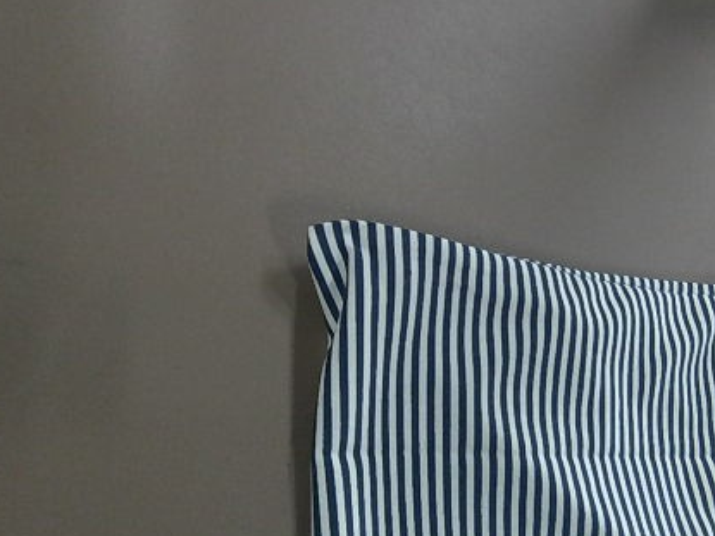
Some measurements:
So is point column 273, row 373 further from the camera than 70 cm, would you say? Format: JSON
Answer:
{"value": false}
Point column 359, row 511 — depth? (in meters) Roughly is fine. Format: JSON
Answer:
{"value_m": 0.29}
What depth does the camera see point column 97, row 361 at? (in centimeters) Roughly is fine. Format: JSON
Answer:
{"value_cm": 28}
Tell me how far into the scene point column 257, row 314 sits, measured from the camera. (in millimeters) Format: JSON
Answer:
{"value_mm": 305}
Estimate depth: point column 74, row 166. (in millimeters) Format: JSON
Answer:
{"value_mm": 296}
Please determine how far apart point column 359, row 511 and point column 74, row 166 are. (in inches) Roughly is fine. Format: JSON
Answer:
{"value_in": 6}
